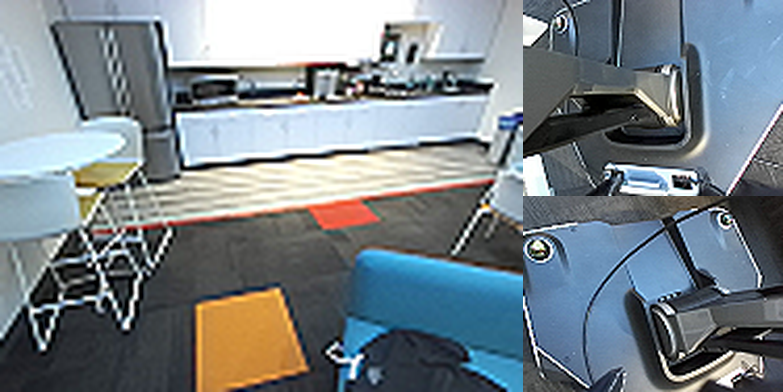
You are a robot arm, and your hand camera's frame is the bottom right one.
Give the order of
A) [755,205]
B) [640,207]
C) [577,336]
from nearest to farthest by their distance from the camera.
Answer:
[577,336], [640,207], [755,205]

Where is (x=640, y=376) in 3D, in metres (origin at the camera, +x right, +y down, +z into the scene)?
(-0.026, 0.173, 0.387)

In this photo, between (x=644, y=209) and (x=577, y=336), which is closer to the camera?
(x=577, y=336)

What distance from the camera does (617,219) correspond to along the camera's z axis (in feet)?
2.57

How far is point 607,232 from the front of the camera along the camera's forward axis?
16.82 inches

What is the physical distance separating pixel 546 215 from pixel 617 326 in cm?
55.6

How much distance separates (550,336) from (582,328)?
0.195ft

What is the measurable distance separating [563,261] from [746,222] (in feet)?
3.56

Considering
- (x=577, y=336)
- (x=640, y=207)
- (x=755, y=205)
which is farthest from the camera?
(x=755, y=205)

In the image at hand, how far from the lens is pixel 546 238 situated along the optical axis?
0.38m

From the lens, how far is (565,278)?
38.3 centimetres

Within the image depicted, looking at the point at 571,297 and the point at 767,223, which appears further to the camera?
the point at 767,223

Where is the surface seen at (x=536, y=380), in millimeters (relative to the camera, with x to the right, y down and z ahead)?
(-352, 261, 539)

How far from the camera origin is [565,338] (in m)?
0.36

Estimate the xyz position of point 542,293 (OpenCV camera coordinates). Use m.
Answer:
(-0.220, -0.002, 0.363)

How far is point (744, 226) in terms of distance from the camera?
43.26 inches

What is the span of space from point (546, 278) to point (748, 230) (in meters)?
1.11

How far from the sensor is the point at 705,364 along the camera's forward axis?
0.43 m

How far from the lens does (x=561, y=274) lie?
38.2 centimetres

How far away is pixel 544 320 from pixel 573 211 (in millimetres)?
528

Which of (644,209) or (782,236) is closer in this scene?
(644,209)

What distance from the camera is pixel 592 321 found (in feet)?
1.25

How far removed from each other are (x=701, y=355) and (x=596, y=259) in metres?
0.33
